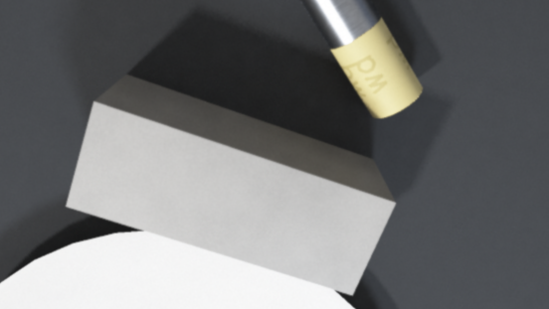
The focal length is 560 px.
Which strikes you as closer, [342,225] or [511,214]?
[342,225]

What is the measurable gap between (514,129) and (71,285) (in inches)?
7.53

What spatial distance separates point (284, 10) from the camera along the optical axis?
209 mm

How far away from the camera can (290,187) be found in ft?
0.611

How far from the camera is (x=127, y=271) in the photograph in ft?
0.760

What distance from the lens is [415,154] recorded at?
229 mm

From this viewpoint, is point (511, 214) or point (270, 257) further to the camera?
point (511, 214)

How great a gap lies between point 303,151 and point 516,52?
0.298 ft

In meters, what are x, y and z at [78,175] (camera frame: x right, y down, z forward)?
(-0.064, 0.007, 0.184)

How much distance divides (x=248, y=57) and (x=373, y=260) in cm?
10.3

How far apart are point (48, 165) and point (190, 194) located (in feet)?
0.252

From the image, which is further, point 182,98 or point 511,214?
point 511,214

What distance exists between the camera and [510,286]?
250 millimetres

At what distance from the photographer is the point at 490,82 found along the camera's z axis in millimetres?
219

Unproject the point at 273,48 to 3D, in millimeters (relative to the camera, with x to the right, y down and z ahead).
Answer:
(-1, -40, 214)

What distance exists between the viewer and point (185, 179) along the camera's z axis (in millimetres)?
185

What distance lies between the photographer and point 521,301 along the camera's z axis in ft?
0.829
